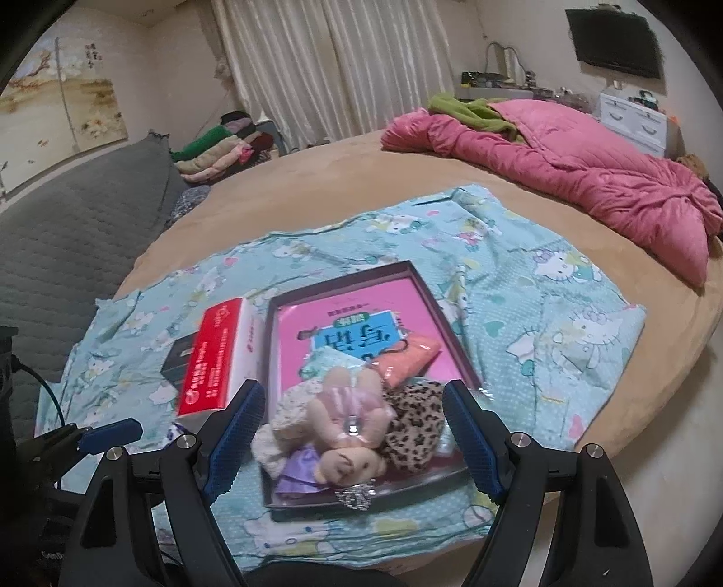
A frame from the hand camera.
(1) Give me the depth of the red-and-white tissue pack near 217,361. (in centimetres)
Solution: Estimated at 27.6 cm.
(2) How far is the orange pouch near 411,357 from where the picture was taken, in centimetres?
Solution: 28.8 cm, roughly.
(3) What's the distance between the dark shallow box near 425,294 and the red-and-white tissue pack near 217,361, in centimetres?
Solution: That's roughly 27.8 cm.
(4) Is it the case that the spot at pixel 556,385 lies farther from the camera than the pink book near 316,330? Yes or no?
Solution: No.
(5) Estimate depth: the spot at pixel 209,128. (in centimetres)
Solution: 198.8 cm.
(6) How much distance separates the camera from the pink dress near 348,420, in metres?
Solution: Looks like 0.212 m.
